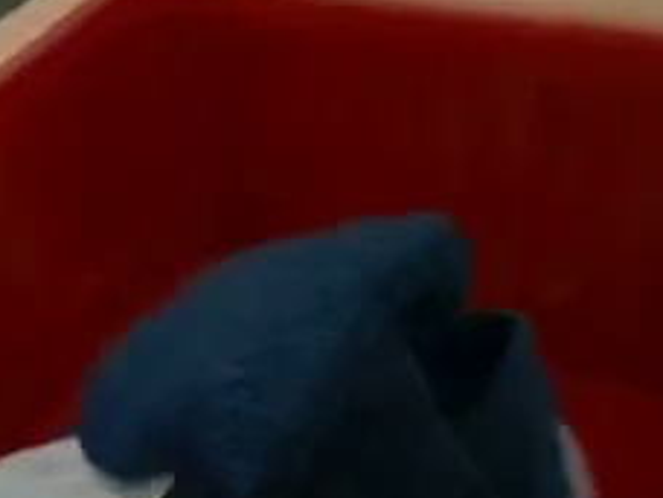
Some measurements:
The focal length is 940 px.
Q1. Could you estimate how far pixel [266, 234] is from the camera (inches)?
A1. 24.0 inches from the camera.

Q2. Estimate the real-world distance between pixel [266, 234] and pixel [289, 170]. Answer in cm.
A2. About 5.7 centimetres apart.

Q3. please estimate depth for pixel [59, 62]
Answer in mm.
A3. About 501 millimetres.

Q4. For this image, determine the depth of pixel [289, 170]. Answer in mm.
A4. It's roughly 568 millimetres from the lens.

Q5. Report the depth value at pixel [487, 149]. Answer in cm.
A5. 49.5 centimetres.

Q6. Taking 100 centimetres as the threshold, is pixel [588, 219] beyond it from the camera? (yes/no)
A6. no

